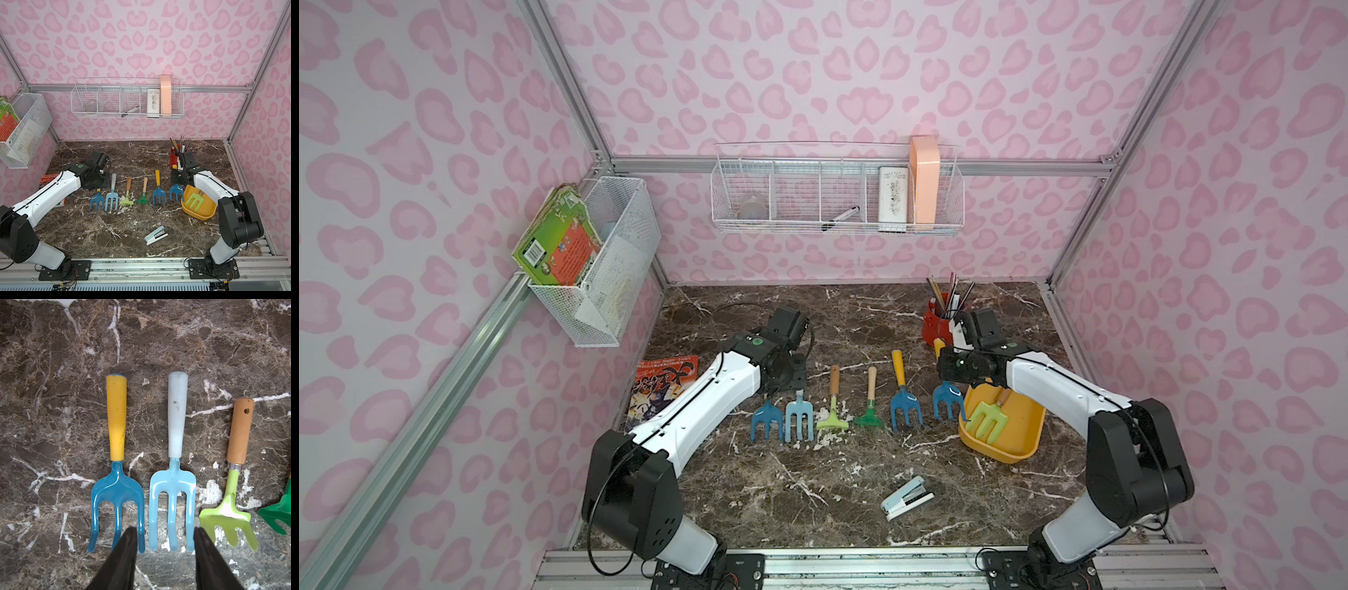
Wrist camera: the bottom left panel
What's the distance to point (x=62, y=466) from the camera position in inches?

9.4 inches

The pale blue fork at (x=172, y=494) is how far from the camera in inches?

8.6 inches

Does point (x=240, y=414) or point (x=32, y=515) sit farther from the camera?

point (x=32, y=515)

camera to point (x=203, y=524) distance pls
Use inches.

8.4 inches

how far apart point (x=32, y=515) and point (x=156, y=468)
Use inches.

7.1 inches

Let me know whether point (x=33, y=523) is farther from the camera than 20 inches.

no

